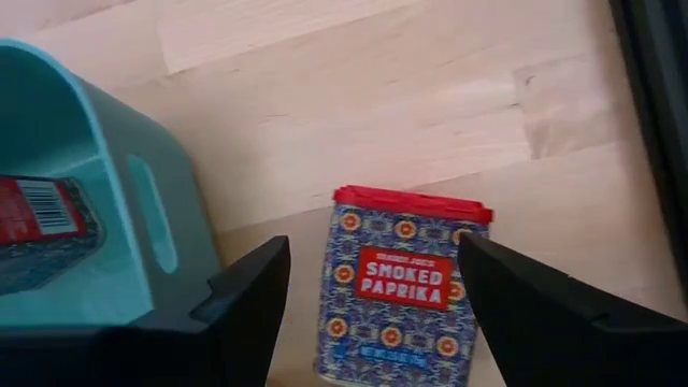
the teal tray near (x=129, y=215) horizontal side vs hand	left
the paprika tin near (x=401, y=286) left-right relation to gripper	right
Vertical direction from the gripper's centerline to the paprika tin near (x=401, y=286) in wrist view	down
